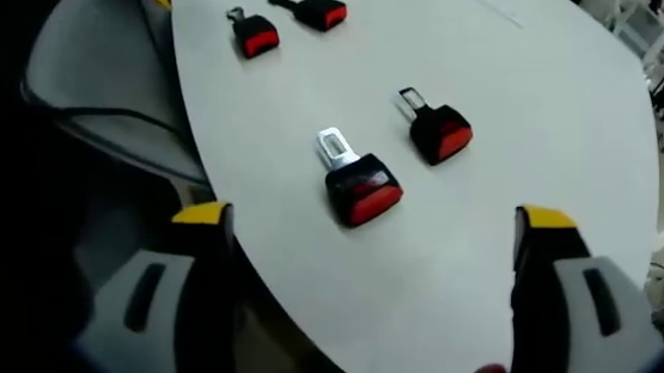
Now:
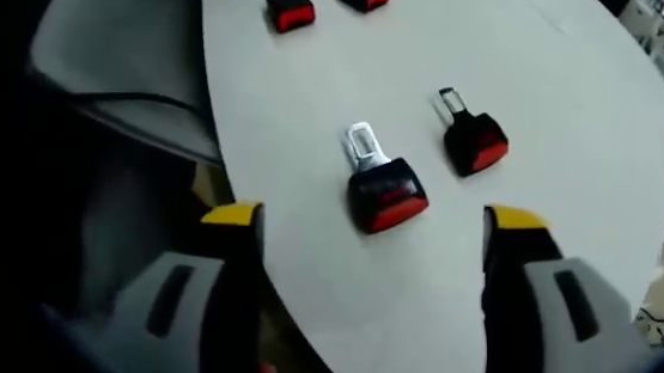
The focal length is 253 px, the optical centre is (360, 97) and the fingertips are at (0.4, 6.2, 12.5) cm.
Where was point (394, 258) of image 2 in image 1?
[377, 248]
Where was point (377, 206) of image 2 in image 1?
[354, 200]
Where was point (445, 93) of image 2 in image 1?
[406, 93]
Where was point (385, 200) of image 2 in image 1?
[361, 193]
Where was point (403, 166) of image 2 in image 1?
[374, 161]
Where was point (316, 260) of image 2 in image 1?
[304, 256]
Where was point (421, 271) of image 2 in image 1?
[407, 258]
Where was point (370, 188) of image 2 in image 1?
[345, 184]
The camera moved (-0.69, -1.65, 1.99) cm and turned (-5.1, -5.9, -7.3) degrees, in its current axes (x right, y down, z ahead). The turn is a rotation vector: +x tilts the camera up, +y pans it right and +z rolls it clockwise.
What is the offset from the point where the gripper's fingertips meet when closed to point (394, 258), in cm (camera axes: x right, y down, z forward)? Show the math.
In image 1: (377, 248)
Lens distortion: too large to triangulate
Estimated depth ~ 16.2 cm
Right of the camera ~ 2.5 cm
Down from the camera ~ 12.2 cm
Offset = (right, down, depth) - fingertips = (2.5, 12.2, 16.2) - (0.4, 6.2, 12.5) = (2.1, 6.0, 3.7) cm
Between the fingers? no
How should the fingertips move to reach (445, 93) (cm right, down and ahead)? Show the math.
In image 1: (406, 93)
Lens distortion: small
Without the rotation = (406, 93) rotated by (5.1, 5.9, 7.3) degrees = (435, 78)
Parallax in y = 78 - 93 = -15 px
Pixels from centre = 78 - 97 = -19 px
Depth = (focal length * move down - pixels from centre * move ahead) / parallax = (253 * (-1.65) - (-19) * 1.99) / (-15) = (-417.45 - (-37.81)) / (-15) = -379.64 / (-15) = 25.3 cm
Right of the camera ~ 8.8 cm
Down from the camera ~ -0.4 cm
Offset = (right, down, depth) - fingertips = (8.8, -0.4, 25.3) - (0.4, 6.2, 12.5) = (8.4, -6.6, 12.8) cm
Between the fingers? no
